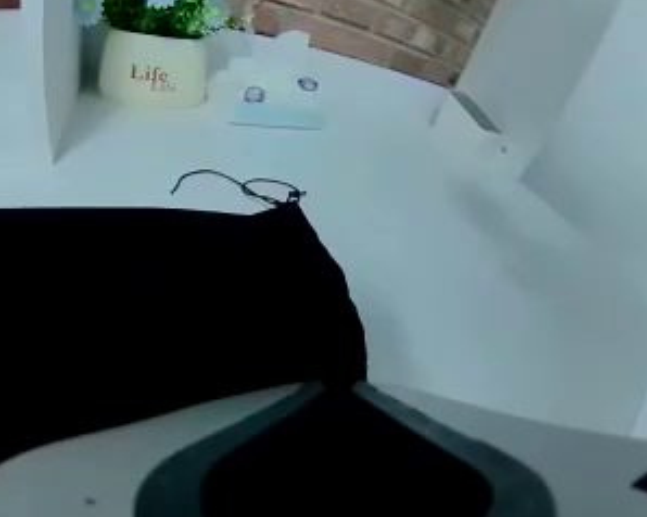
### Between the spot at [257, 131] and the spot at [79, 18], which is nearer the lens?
The spot at [79, 18].

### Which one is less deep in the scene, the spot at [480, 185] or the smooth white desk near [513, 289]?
The smooth white desk near [513, 289].

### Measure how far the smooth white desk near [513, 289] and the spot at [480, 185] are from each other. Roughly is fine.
9 inches.

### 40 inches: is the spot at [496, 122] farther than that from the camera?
No.

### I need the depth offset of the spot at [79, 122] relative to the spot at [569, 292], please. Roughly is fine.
-3 inches.

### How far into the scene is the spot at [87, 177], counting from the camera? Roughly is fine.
8 inches.

